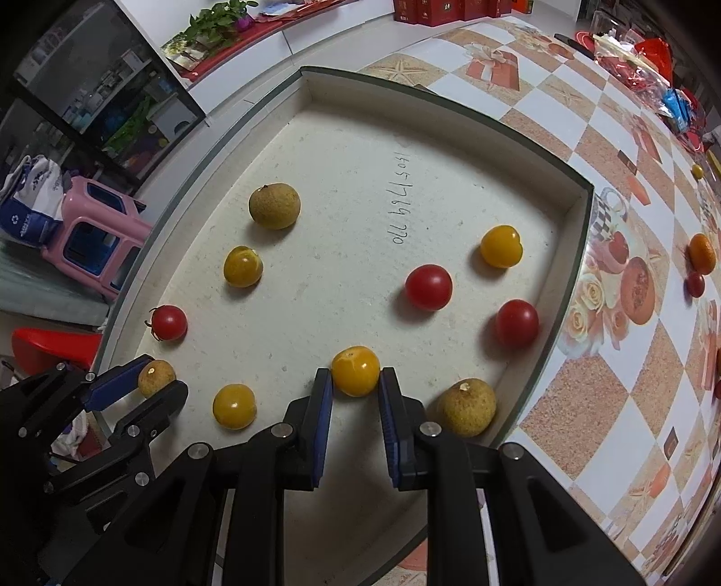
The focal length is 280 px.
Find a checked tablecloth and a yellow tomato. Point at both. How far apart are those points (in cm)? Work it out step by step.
Checked tablecloth: at (586, 387), depth ≈ 11.2 cm
Yellow tomato: at (355, 370), depth ≈ 11.2 cm
Offset in the image plane ≈ 13.4 cm
Depth offset = 11.2 - 11.2 = 0.0 cm
Straight-line distance = √(offset in the image plane² + depth offset²) = √(13.4² + 0.0²) = 13.4 cm
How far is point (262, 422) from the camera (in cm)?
13.2
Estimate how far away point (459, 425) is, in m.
0.101
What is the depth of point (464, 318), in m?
0.129
